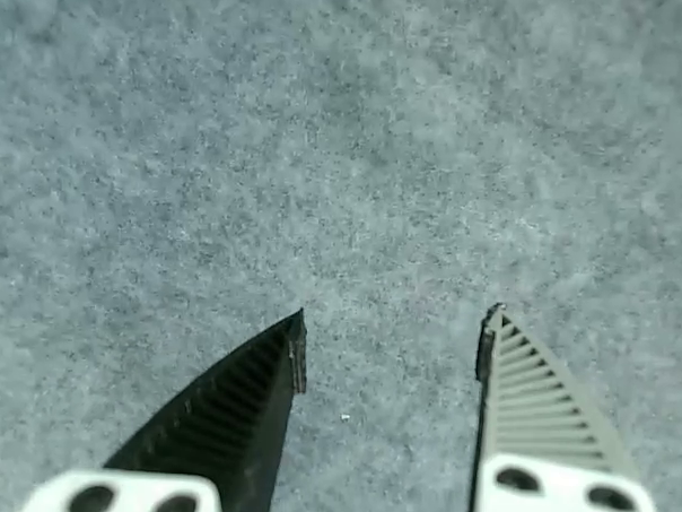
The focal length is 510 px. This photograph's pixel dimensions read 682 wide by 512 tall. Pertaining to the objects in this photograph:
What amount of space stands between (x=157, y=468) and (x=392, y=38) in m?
0.14

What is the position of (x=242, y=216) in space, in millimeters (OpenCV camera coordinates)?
(-33, -13, 171)

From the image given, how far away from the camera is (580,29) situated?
0.15m

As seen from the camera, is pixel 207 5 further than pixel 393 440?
No

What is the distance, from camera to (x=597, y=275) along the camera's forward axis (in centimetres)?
17.1

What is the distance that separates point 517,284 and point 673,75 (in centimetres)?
7.9

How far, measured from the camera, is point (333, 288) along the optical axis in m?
0.18

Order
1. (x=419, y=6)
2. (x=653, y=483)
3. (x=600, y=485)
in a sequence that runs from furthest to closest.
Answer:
(x=653, y=483) → (x=419, y=6) → (x=600, y=485)

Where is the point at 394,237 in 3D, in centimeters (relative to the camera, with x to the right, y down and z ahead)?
(1.8, -0.6, 17.1)

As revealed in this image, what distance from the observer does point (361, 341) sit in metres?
0.18

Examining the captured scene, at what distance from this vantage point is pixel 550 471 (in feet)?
0.25

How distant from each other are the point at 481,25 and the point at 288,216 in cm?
8.4

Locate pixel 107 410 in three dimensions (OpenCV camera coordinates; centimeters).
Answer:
(-8.7, 5.8, 19.0)

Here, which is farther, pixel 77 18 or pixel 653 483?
pixel 653 483

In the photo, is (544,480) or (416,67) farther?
(416,67)

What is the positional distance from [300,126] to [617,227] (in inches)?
4.23

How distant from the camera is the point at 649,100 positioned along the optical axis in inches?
6.25

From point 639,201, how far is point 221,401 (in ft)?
0.47

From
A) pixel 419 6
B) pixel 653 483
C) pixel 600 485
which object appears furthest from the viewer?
pixel 653 483

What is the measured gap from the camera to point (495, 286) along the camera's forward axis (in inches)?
6.82

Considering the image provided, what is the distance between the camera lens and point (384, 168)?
166 mm

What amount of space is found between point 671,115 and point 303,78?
11.5 centimetres

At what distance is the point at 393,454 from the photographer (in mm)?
188
